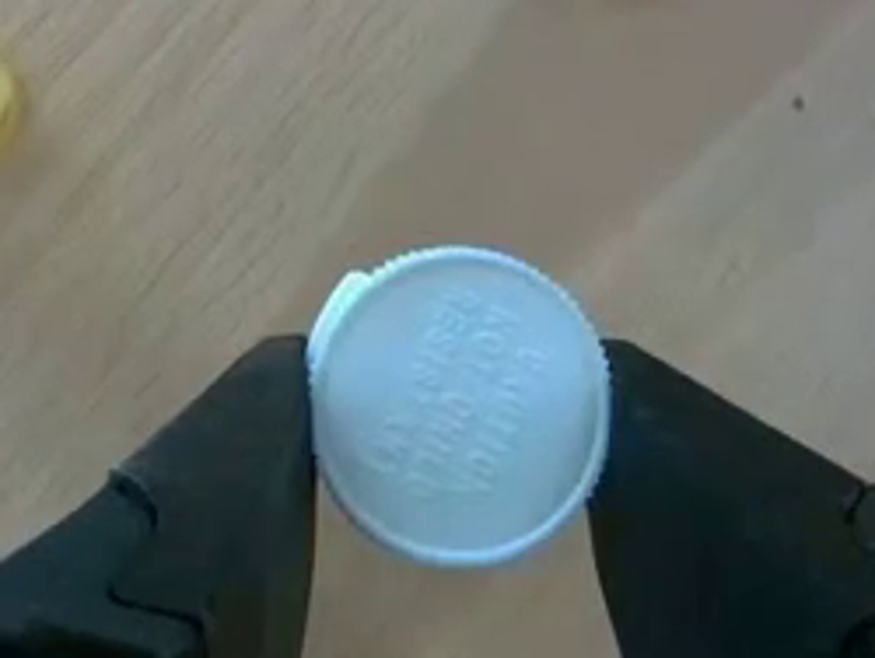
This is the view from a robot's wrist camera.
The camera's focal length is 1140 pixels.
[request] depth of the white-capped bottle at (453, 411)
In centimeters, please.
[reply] 9.1 cm
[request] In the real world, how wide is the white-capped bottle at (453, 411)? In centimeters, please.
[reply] 2.4 cm
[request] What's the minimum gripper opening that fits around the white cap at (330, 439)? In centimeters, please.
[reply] 2.4 cm
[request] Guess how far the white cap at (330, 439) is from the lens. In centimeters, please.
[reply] 9.1 cm
